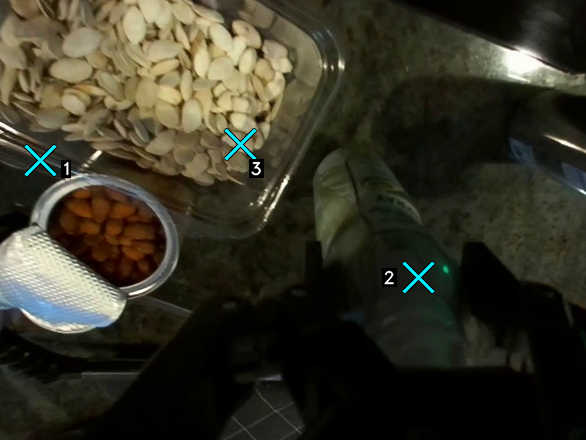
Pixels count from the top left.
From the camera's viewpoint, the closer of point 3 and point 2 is point 2.
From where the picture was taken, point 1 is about 271 millimetres away.
